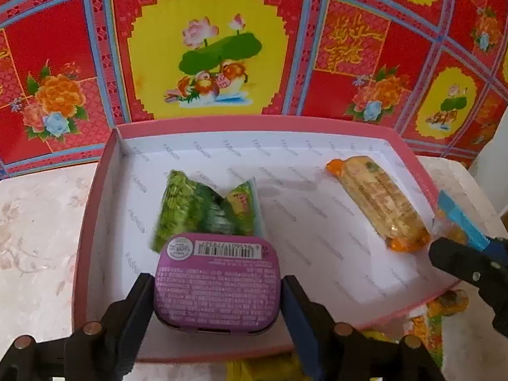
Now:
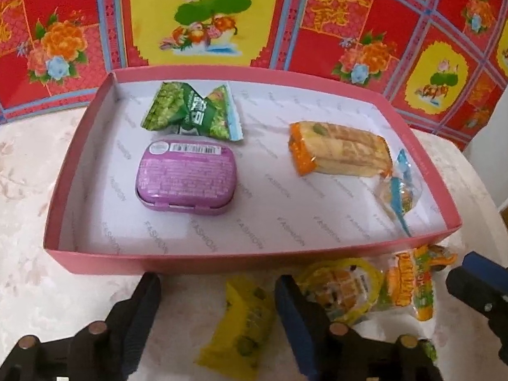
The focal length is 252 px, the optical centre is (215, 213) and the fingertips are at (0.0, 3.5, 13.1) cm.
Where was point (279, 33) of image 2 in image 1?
[291, 77]
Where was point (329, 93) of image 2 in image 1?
[343, 134]
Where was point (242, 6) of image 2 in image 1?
[252, 51]
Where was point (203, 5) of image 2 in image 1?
[209, 51]
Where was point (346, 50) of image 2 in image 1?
[359, 88]
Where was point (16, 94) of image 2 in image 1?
[15, 149]
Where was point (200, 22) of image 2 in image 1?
[207, 71]
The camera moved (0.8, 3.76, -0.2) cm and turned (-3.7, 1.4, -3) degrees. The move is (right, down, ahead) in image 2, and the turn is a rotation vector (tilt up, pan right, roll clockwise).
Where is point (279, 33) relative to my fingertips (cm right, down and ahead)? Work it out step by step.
In image 1: (291, 77)
Lens distortion: too large to triangulate
Depth: about 17.2 cm
Right of the camera: about 5.5 cm
Down from the camera: about -15.6 cm
From the fingertips = (right, down, depth) - fingertips = (5.5, -15.6, 17.2) - (0.0, 3.5, 13.1) = (5.5, -19.1, 4.1) cm
Between the fingers? no
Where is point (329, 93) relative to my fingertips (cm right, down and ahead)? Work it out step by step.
In image 1: (343, 134)
Lens distortion: too large to triangulate
Depth: about 22.1 cm
Right of the camera: about 11.9 cm
Down from the camera: about -12.4 cm
From the fingertips = (right, down, depth) - fingertips = (11.9, -12.4, 22.1) - (0.0, 3.5, 13.1) = (11.9, -15.9, 9.0) cm
Between the fingers? no
